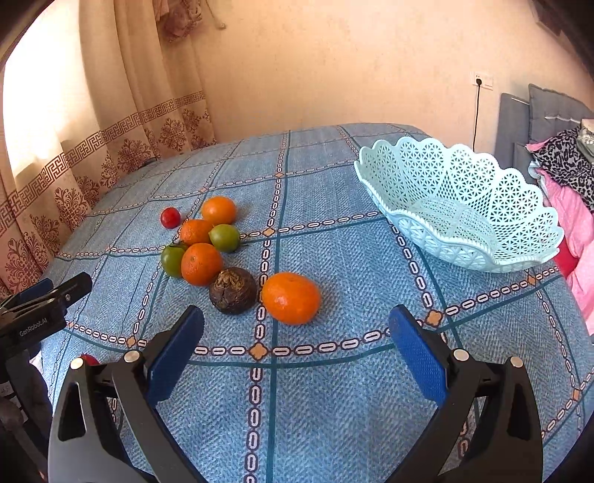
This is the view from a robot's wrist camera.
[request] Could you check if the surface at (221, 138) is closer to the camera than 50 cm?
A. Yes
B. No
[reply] B
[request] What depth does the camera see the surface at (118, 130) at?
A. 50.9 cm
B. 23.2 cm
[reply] A
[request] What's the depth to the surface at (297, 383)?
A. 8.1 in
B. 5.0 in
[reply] B
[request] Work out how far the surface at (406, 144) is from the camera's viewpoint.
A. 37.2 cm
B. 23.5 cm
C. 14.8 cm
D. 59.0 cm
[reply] B
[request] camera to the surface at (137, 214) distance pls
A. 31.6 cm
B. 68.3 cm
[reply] A
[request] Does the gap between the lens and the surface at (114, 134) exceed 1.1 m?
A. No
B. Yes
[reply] A
